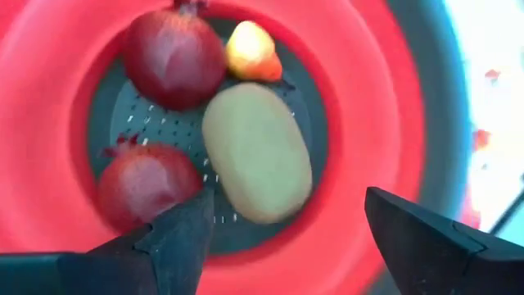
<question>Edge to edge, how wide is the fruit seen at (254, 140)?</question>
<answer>5 centimeters</answer>
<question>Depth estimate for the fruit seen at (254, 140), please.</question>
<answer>12 centimeters</answer>
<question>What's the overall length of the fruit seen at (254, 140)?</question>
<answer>7 centimeters</answer>
